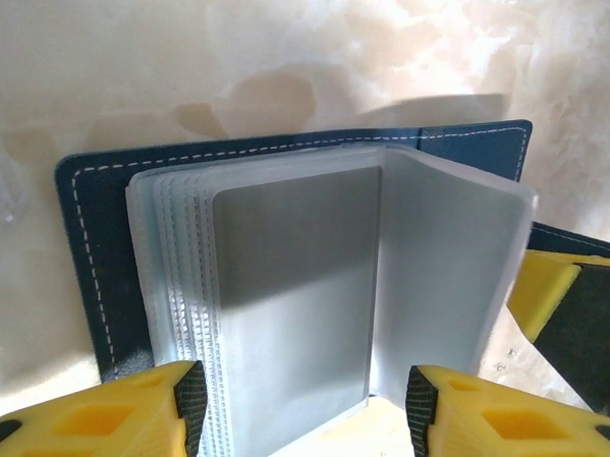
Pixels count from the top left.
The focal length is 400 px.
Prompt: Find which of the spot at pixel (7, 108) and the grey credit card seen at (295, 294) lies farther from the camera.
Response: The grey credit card seen at (295, 294).

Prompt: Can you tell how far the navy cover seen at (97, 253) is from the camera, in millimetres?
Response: 93 millimetres.

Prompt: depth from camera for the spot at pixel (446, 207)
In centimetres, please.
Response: 10.9 centimetres.

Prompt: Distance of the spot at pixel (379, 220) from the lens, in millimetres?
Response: 125 millimetres.

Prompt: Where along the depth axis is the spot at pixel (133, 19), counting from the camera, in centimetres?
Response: 8.6 centimetres.

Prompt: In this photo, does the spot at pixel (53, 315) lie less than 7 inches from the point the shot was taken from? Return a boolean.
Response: True

